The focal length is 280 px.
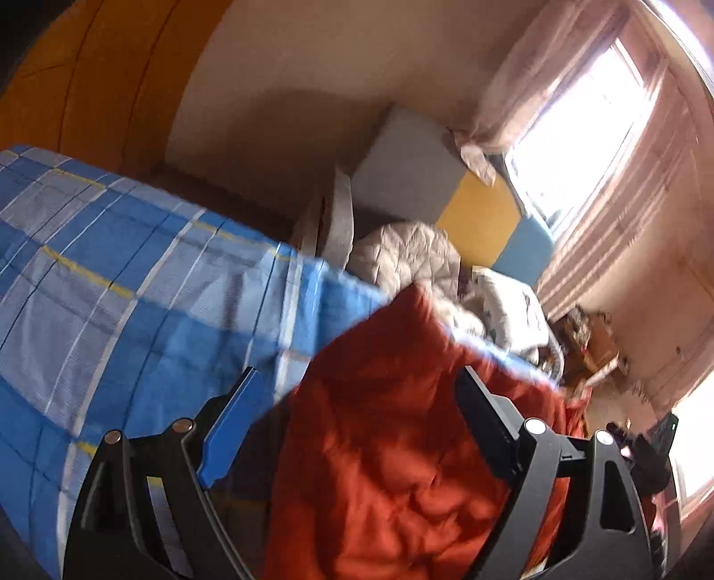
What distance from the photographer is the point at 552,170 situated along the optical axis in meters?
1.113

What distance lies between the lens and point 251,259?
32.6cm

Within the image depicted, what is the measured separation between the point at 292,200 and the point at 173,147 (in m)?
0.685

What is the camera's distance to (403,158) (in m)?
0.856

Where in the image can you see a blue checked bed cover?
(111, 304)

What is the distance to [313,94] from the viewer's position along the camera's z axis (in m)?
0.901

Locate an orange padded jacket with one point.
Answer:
(393, 423)

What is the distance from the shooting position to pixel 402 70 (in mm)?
840

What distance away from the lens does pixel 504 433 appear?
0.220 ft

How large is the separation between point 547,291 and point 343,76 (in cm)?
158.8

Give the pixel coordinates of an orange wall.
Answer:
(89, 80)

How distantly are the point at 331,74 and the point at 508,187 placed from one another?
0.883 meters

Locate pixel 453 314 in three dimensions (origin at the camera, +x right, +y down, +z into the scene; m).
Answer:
(0.288, 0.046, 0.776)

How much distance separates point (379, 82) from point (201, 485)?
1259 mm

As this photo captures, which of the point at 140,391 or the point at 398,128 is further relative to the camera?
the point at 398,128

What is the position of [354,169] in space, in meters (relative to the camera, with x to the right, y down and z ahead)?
(-0.002, -0.433, 0.859)

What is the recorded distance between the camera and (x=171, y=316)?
21.8 centimetres

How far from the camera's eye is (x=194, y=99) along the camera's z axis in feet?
2.731

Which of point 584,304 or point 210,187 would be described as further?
point 584,304

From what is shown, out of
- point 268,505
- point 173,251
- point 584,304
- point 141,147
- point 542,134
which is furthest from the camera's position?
point 584,304
